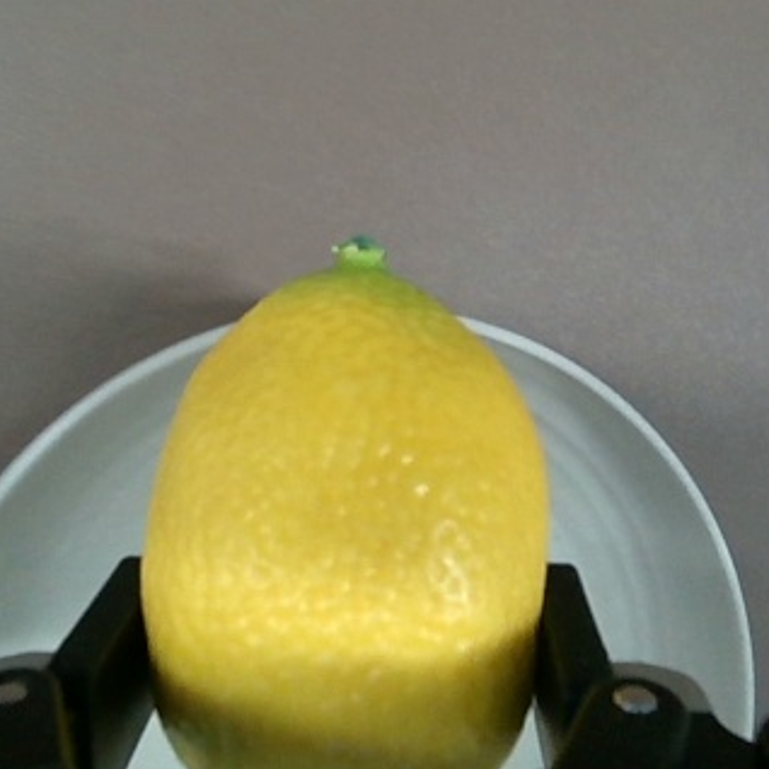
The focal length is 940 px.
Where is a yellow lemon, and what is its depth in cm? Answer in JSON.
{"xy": [349, 547], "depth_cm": 11.1}
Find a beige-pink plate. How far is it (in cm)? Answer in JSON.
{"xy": [642, 538], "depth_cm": 22.7}
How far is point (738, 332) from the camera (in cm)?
25.2
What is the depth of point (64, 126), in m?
0.219
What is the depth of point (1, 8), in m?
0.217
